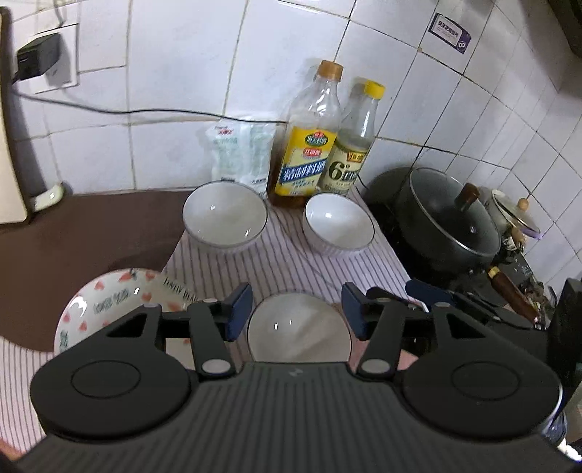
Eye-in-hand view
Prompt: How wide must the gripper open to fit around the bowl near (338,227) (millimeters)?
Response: ~117 millimetres.

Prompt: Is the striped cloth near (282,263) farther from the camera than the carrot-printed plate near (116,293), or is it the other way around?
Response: The striped cloth.

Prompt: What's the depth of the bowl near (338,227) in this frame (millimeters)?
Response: ~471 millimetres.

